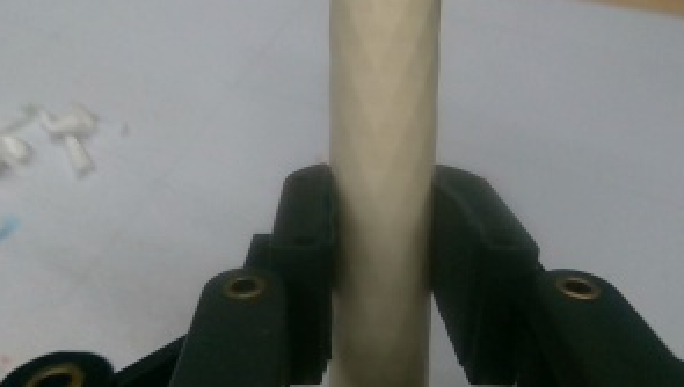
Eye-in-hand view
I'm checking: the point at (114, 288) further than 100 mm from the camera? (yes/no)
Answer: yes
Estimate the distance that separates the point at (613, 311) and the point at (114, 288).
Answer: about 179 mm
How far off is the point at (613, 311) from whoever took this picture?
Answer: about 68 mm
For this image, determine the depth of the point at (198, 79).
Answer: about 269 mm
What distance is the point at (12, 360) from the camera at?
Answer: about 177 mm
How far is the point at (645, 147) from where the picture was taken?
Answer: about 245 mm
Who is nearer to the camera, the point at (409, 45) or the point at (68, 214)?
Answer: the point at (409, 45)
